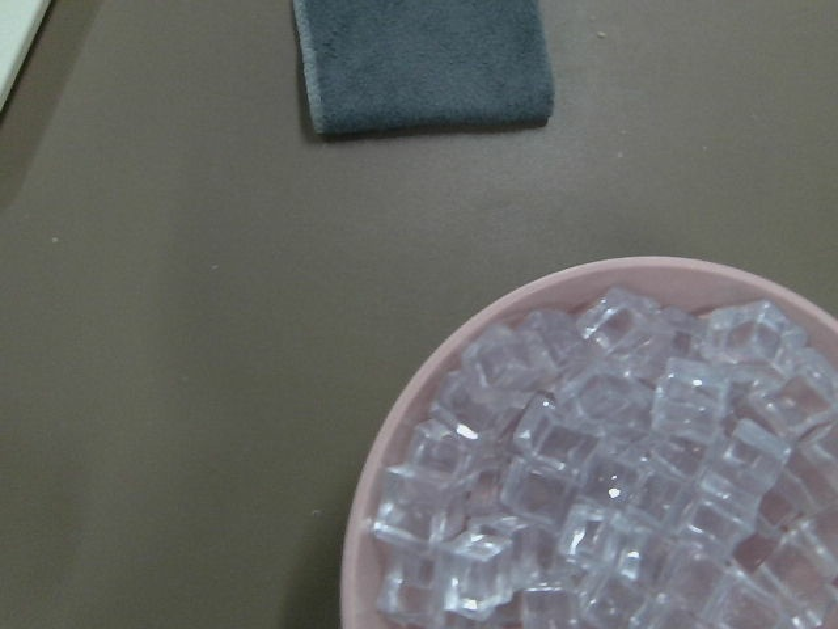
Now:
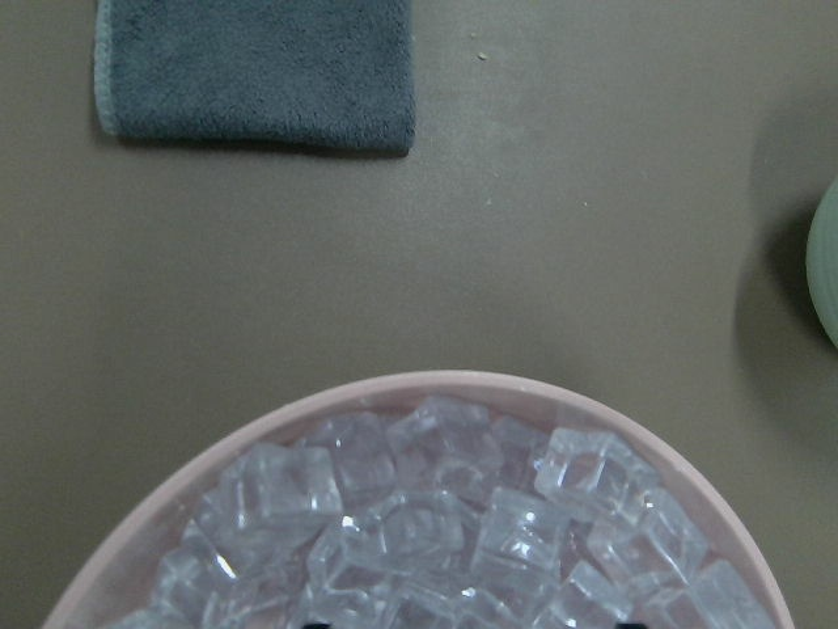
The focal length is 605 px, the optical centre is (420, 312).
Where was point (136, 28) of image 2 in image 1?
[331, 48]
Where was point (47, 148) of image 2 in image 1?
[274, 149]
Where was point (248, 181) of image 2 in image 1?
[423, 158]
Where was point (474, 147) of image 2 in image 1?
[603, 111]
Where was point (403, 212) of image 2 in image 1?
[549, 171]
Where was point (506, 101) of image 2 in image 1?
[625, 69]
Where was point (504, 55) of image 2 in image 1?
[620, 31]
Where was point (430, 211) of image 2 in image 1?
[571, 167]
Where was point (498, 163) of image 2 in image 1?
[624, 121]
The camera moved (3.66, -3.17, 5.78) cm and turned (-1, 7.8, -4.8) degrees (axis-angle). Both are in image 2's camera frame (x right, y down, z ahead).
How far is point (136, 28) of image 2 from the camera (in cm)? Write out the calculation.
Match in image 1: (331, 48)
Lens distortion: small
With the camera's turn undone = (331, 48) rotated by (1, -7.8, 4.8) degrees = (268, 18)
Parallax in x = 268 − 136 = 132 px
Pixels from centre = 268 − 420 = -152 px
Depth = (focal length × move right − pixels from centre × move ahead) ÷ parallax = (605 × 3.66 − (-152) × 5.78) ÷ 132 = (2214.3 − (-878.56)) ÷ 132 = 3092.86 ÷ 132 = 23.4 cm
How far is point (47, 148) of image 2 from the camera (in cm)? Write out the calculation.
Match in image 1: (274, 149)
Lens distortion: small
With the camera's turn undone = (274, 149) rotated by (1, -7.8, 4.8) degrees = (198, 115)
Parallax in x = 198 − 47 = 151 px
Pixels from centre = 198 − 420 = -222 px
Depth = (focal length × move right − pixels from centre × move ahead) ÷ parallax = (605 × 3.66 − (-222) × 5.78) ÷ 151 = (2214.3 − (-1283.16)) ÷ 151 = 3497.46 ÷ 151 = 23.2 cm
